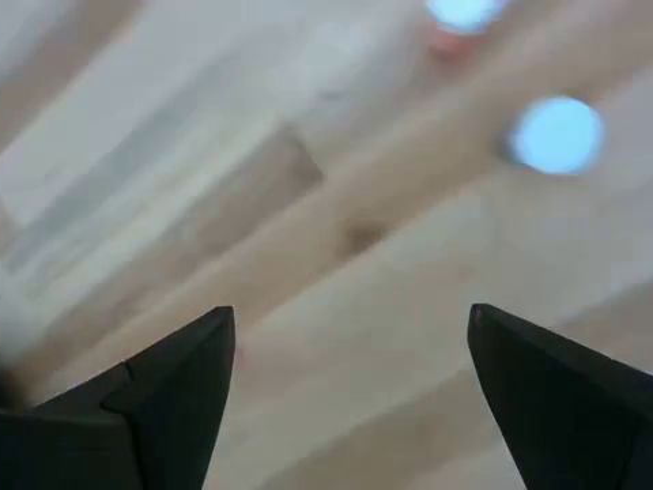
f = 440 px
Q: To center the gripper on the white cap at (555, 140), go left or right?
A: right
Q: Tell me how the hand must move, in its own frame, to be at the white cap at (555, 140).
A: 3.1 inches to the right, 1.5 inches up, 2.7 inches forward
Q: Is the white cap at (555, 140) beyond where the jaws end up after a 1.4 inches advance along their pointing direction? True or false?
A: true
